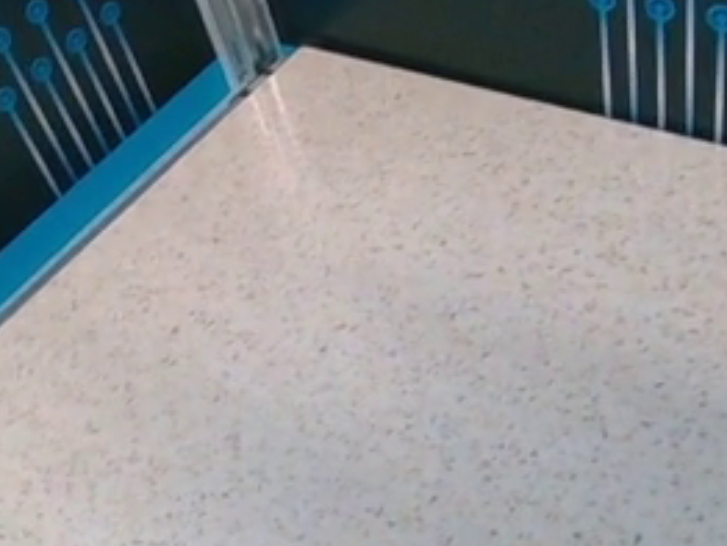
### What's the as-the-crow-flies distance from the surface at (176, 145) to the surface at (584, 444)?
Looks like 16.4 inches.

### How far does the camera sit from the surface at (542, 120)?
Roughly 29.8 inches.

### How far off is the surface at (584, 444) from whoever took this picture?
22.4 inches.

